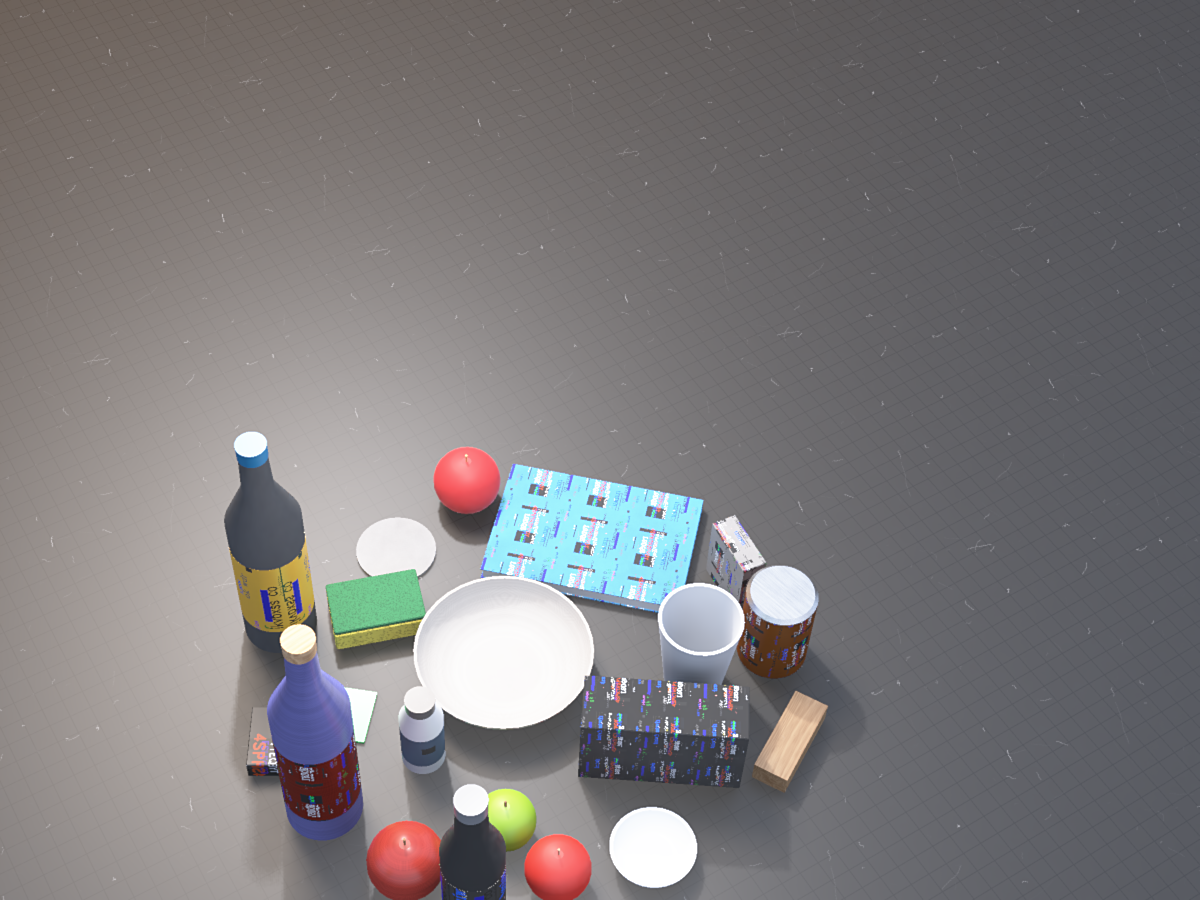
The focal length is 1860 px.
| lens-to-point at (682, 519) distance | 2.06 m. |
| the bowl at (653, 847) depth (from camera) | 1.82 m. |
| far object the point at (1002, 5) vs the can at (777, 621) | The point at (1002, 5). |
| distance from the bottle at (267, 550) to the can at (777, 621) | 0.51 m. |
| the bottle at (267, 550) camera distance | 1.81 m. |
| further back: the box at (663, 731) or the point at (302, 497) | The point at (302, 497). |
